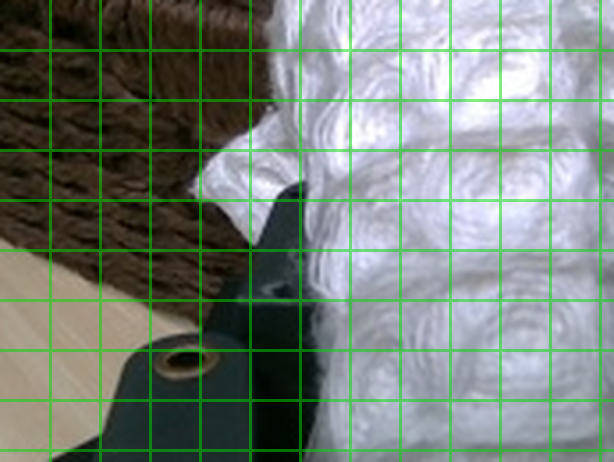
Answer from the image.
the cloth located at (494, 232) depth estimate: 6 cm
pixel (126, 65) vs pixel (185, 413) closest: pixel (185, 413)
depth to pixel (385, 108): 7 cm
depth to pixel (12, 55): 20 cm
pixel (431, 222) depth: 7 cm
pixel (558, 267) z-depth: 6 cm
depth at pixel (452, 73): 7 cm
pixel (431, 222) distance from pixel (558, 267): 1 cm
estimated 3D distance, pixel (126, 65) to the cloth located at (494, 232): 12 cm
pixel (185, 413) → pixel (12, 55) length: 16 cm
